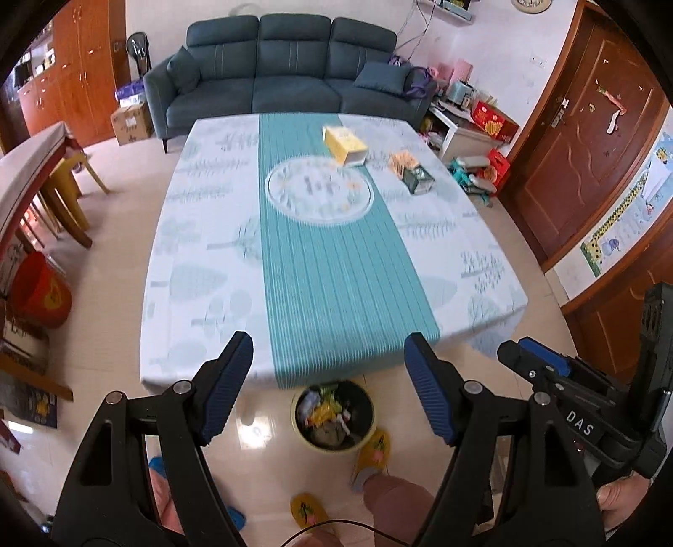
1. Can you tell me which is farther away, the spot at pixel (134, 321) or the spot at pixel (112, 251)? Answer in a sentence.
For the spot at pixel (134, 321) versus the spot at pixel (112, 251), the deeper object is the spot at pixel (112, 251).
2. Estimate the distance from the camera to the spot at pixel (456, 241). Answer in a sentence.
The image puts the spot at pixel (456, 241) at a depth of 50.8 cm.
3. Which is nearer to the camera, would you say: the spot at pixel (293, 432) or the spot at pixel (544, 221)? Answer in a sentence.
Looking at the spot at pixel (293, 432) and the spot at pixel (544, 221), what sits nearer the lens is the spot at pixel (293, 432).
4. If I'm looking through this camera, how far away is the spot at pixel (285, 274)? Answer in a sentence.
The spot at pixel (285, 274) appears at a camera distance of 39.6 cm.
